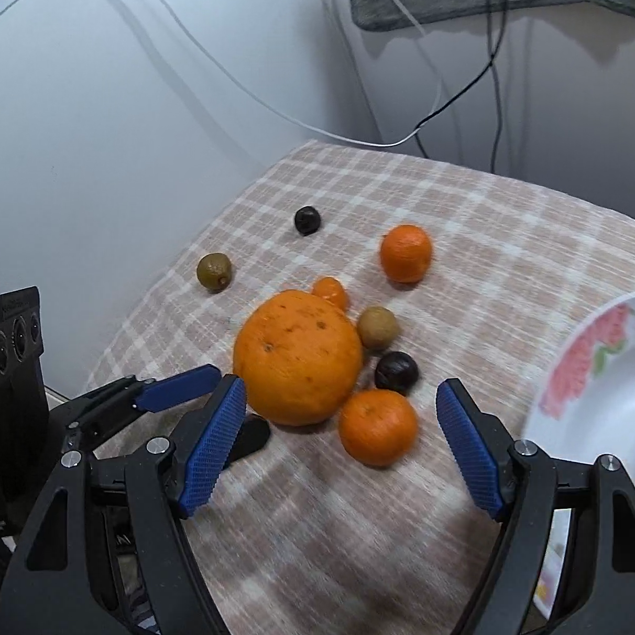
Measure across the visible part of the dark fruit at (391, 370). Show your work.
Physical span ≈ 2.4 cm
Endpoints: (375, 366), (419, 378)
Apparent span = sqrt((419 - 375)^2 + (378 - 366)^2) = 46 px
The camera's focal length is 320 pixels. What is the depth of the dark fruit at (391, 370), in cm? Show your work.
Distance from the camera = focal length * physical span / apparent span = 320 * 2.4 / 46 = 16.7 cm
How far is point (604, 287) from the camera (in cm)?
15.7
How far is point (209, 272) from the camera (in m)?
0.27
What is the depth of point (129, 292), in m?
0.32
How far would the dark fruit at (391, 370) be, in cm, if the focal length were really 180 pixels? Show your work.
Distance from the camera = focal length * physical span / apparent span = 180 * 2.4 / 46 = 9.4 cm
